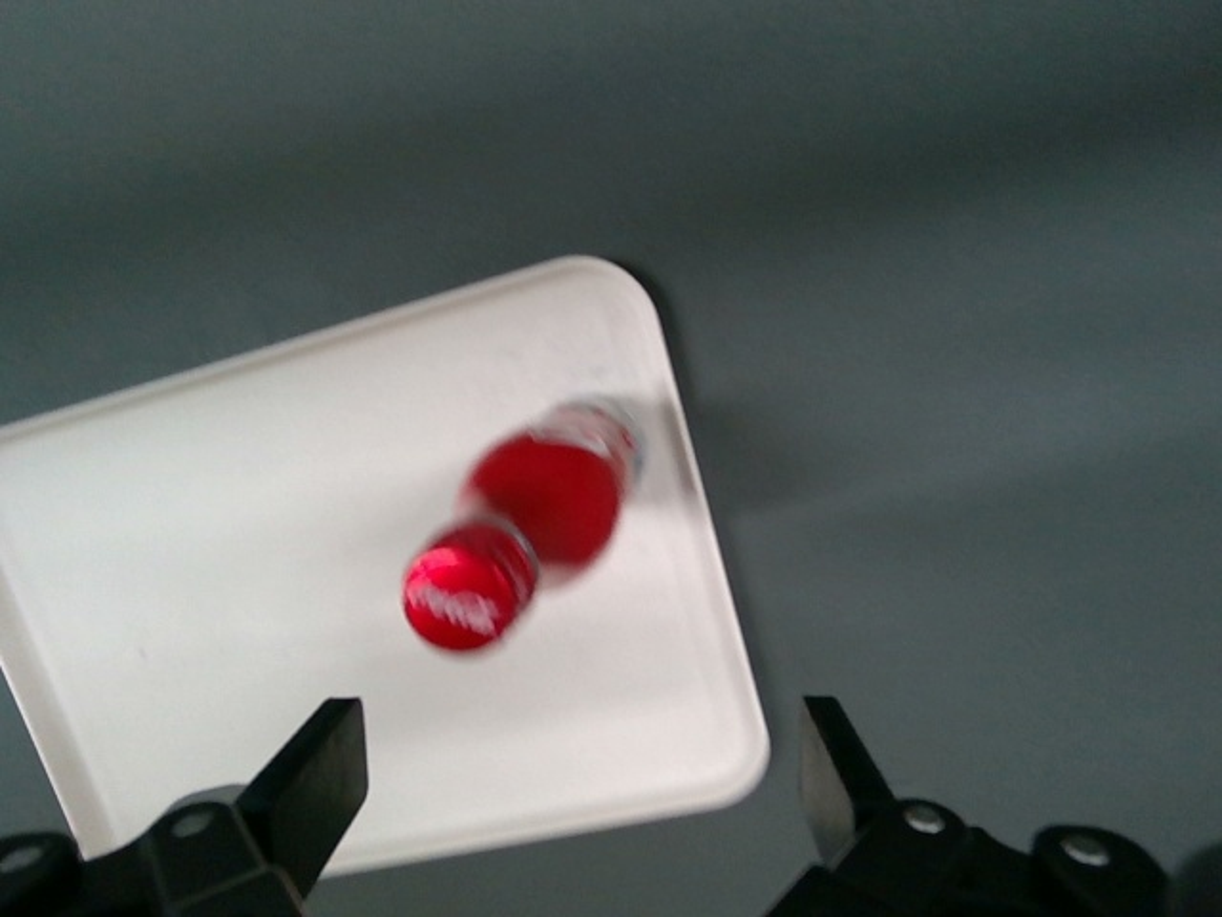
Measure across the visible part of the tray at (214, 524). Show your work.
Actual size ≈ 27.0 cm
Edge pixels: (290, 342), (426, 856)
Size in the image = √((426 − 290)² + (856 − 342)²) = 532 px
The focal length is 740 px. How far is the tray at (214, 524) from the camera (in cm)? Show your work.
Depth = focal length × actual size ÷ size in the image = 740 × 27.0 ÷ 532 = 37.6 cm
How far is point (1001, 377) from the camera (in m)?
0.315
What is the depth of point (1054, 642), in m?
0.334
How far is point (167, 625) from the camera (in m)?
0.372
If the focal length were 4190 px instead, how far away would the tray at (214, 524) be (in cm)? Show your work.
Depth = focal length × actual size ÷ size in the image = 4190 × 27.0 ÷ 532 = 212.7 cm
